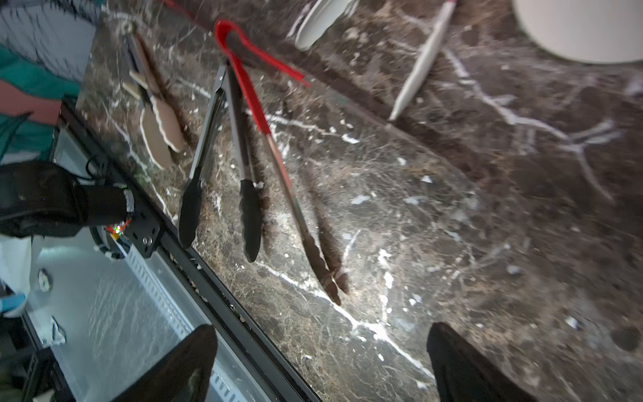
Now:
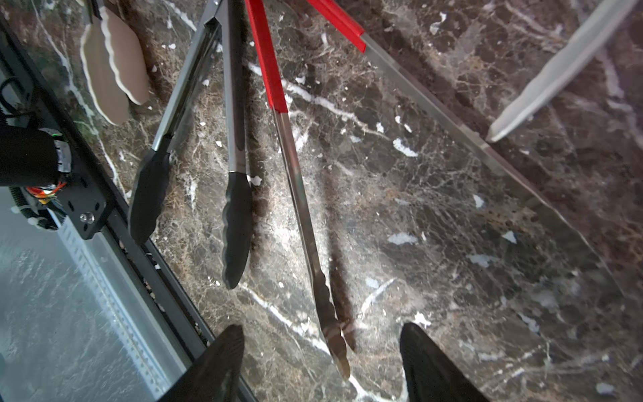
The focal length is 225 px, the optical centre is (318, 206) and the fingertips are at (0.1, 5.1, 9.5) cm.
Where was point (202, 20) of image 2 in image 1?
[213, 90]
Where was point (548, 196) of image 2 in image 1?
[442, 146]
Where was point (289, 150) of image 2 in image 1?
[274, 156]
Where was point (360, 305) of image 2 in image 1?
[342, 254]
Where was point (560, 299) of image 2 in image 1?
[468, 213]
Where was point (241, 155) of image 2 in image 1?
[247, 168]
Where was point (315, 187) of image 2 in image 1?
[299, 179]
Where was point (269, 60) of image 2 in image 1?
[255, 104]
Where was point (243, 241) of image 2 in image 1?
[255, 226]
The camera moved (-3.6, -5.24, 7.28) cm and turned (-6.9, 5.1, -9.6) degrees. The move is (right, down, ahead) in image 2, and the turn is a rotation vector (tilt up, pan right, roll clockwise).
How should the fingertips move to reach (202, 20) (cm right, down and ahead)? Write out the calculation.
Match in image 1: (213, 90)
Lens distortion: small
Corrected for the turn = (213, 90) rotated by (6.9, -5.1, 9.6) degrees = (204, 26)
Parallax in y = 26 − 20 = 6 px, too small to triangulate
Estimated depth ≈ 18.8 cm
Right of the camera ≈ -9.7 cm
Down from the camera ≈ -14.5 cm
Offset = (right, down, depth) − fingertips = (-9.7, -14.5, 18.8) − (0.1, 5.1, 9.5) = (-9.8, -19.6, 9.3) cm
Between the fingers? no
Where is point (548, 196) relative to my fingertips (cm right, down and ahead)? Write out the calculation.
Match in image 1: (442, 146)
Lens distortion: small
Corrected for the turn = (442, 146) rotated by (6.9, -5.1, 9.6) degrees = (431, 140)
Parallax in x = 431 − 548 = -117 px
Pixels from centre = 431 − 318 = 113 px
Depth = (focal length × move right − pixels from centre × move ahead) ÷ parallax = (225 × (-3.6) − 113 × 7.28) ÷ (-117) = (-810 − 822.64) ÷ (-117) = -1632.64 ÷ (-117) = 14.0 cm
Right of the camera = (x − centre x) × depth ÷ focal length = (548 − 318) × 14.0 ÷ 225 = 14.3 cm
Down from the camera = (y − centre y) × depth ÷ focal length = (196 − 206) × 14.0 ÷ 225 = -0.6 cm
Offset = (right, down, depth) − fingertips = (14.3, -0.6, 14.0) − (0.1, 5.1, 9.5) = (14.2, -5.7, 4.5) cm
Between the fingers? no
